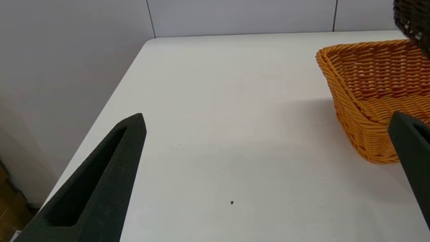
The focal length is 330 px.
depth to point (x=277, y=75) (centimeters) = 56.9
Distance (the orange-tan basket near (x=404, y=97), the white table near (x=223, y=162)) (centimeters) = 29.5
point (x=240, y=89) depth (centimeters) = 54.1
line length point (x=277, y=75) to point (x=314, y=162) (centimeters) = 22.0
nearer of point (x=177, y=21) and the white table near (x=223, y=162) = white table near (x=223, y=162)
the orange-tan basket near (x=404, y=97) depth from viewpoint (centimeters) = 46.6
